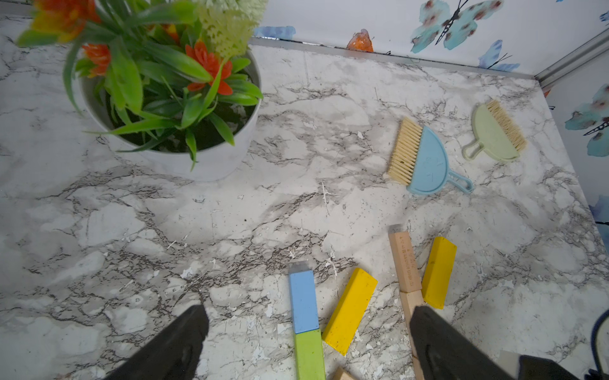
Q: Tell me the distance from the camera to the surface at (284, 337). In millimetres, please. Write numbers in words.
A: Two hundred forty-eight millimetres.
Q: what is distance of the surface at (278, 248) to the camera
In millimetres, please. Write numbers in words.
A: Two hundred seventy millimetres.
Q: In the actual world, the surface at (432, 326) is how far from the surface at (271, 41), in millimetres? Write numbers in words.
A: Four hundred fifteen millimetres.
